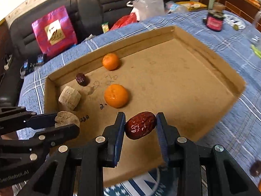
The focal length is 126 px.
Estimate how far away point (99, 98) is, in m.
0.20
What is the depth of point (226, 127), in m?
0.15
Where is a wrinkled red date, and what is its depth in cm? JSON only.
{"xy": [140, 125], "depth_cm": 10.6}
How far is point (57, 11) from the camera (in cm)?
65.5
